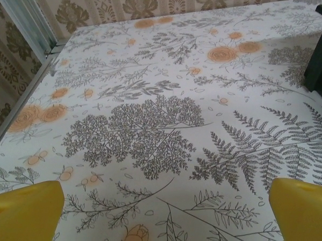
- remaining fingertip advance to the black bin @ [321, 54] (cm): 14.0
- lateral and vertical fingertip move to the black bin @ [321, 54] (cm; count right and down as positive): (15.5, -3.5)
